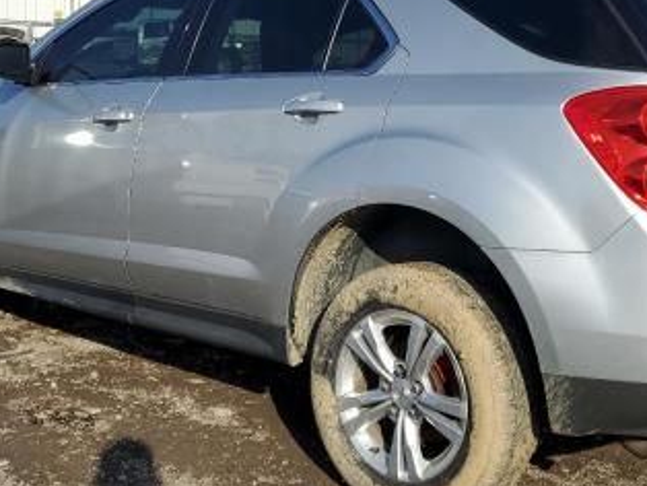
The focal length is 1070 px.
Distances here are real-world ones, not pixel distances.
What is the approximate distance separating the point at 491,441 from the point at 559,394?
249 mm

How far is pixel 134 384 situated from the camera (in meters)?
4.64

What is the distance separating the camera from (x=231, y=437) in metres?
4.03

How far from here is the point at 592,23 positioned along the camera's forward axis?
10.0 ft

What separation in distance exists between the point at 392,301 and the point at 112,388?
1763mm

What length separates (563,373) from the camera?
2932 millimetres

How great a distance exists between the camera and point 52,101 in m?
4.66

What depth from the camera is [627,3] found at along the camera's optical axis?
10.0ft

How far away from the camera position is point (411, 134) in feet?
10.6

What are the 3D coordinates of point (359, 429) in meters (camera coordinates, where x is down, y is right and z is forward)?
(0.60, 0.12, 3.44)

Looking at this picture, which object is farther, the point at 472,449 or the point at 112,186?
the point at 112,186

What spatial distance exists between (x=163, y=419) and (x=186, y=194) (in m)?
0.92

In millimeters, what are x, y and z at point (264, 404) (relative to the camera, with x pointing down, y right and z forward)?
(658, -236, 4405)

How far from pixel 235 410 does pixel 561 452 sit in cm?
130

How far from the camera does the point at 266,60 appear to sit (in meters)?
3.85

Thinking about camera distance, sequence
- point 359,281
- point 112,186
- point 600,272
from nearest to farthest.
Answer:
point 600,272
point 359,281
point 112,186

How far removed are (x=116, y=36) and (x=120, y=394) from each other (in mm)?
1513

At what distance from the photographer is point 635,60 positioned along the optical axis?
2.93 m

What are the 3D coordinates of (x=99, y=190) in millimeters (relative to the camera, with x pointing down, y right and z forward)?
(-211, -884, 4293)

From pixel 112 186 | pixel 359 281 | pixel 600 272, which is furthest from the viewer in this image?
pixel 112 186

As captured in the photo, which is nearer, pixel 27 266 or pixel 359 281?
pixel 359 281

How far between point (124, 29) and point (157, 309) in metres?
1.26

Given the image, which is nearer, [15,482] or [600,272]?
[600,272]
